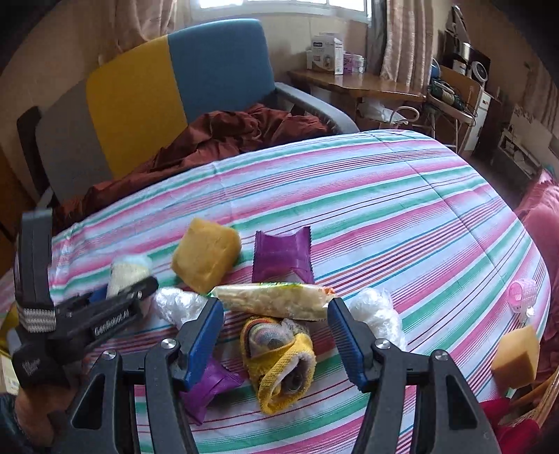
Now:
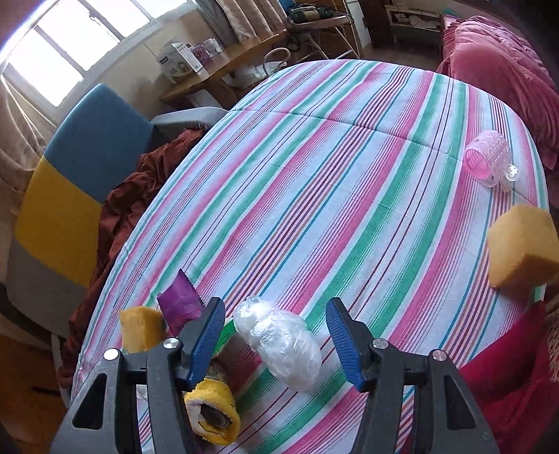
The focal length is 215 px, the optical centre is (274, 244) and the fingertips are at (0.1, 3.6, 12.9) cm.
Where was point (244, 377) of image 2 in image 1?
[319, 351]
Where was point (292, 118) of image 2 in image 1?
[420, 180]
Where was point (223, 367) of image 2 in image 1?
[309, 332]
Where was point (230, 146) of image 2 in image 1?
[366, 162]
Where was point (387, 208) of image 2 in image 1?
[460, 286]
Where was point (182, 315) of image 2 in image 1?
[287, 266]
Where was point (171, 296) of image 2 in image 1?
[289, 242]
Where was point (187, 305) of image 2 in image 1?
[299, 260]
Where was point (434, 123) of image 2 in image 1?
[502, 253]
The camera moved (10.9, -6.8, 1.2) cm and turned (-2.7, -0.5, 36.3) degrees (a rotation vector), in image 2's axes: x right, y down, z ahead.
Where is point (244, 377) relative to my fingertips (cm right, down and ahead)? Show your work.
Same point in image 1: (319, 351)
Lens distortion: too large to triangulate
Depth by eye ≈ 15.8 cm
Right of the camera ≈ -2.6 cm
Down from the camera ≈ 11.4 cm
Offset = (right, down, depth) - fingertips = (-2.6, 11.4, 15.8) - (0.1, 3.6, 12.9) = (-2.7, 7.8, 2.9) cm
Between the fingers? no
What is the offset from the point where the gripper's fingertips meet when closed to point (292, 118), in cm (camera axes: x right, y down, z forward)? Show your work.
Same point in image 1: (420, 180)
Lens distortion: too large to triangulate
Depth by eye ≈ 27.0 cm
Right of the camera ≈ 2.6 cm
Down from the camera ≈ -18.0 cm
Offset = (right, down, depth) - fingertips = (2.6, -18.0, 27.0) - (0.1, 3.6, 12.9) = (2.5, -21.6, 14.1) cm
Between the fingers? no
